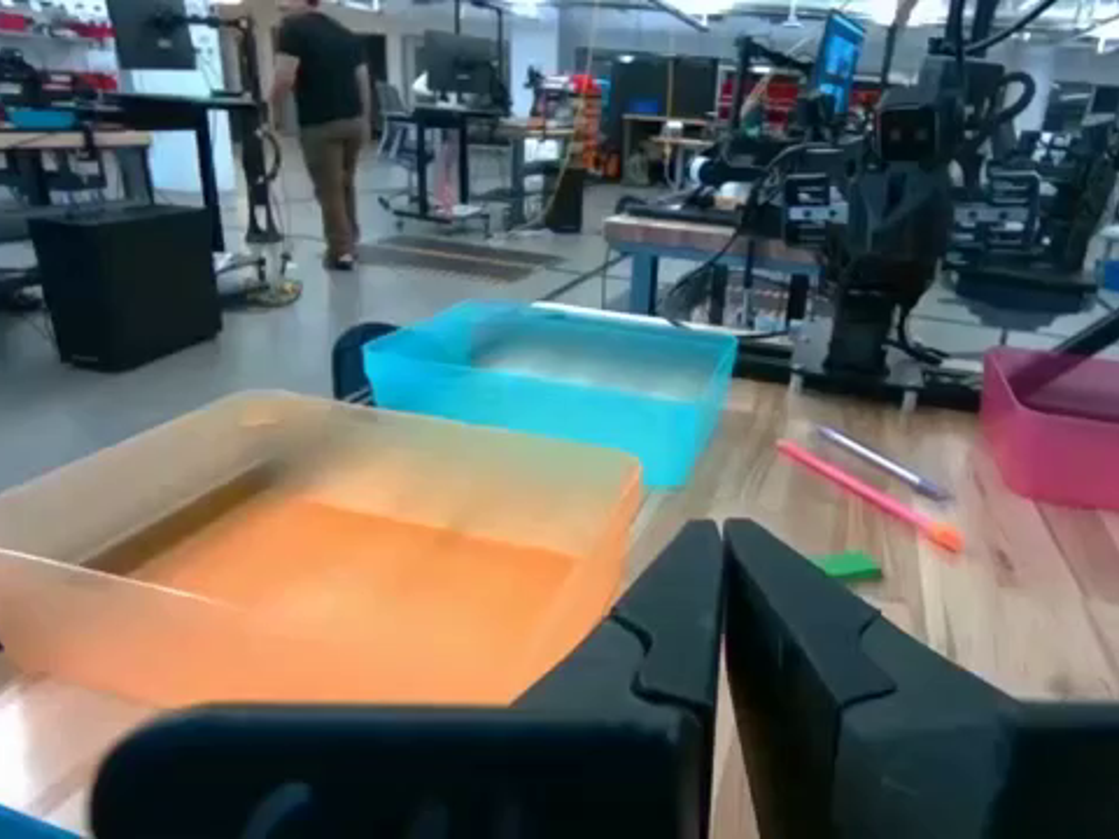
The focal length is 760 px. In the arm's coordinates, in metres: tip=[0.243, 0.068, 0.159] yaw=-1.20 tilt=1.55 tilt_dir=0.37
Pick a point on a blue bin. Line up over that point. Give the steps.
Blue bin: at (551, 395)
Going straight down, the gripper lands: below the image
Offset right in the image ~ -0.081 m
Offset up in the image ~ 0.397 m
Image right, in the arm's axes = (cos(yaw), sin(yaw)) = (cos(-1.20), sin(-1.20)) = (0.362, -0.932)
Image up, in the arm's axes = (-sin(yaw), cos(yaw)) = (0.932, 0.362)
Move = offset right * image right + offset up * image up = -0.081 * (0.362, -0.932) + 0.397 * (0.932, 0.362) = (0.341, 0.219) m
Goal = tip + move = (0.243, 0.068) + (0.341, 0.219) = (0.584, 0.287) m
Length of the move = sqrt(0.341**2 + 0.219**2) = 0.405 m
Lined up before moving (within 0.02 m)? 0.405 >= 0.02, so no
